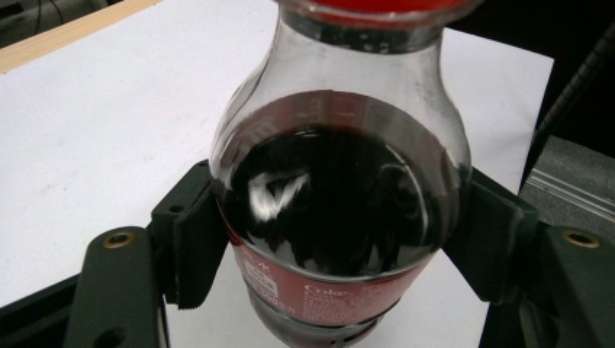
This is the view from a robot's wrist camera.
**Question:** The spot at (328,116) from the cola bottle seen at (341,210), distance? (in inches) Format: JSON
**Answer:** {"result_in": 0.8}

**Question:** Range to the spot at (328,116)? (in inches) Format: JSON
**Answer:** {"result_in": 2.6}

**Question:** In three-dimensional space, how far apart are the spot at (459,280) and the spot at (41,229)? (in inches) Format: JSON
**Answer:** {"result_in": 11.4}

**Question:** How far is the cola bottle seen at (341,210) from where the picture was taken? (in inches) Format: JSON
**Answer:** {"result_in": 2.7}

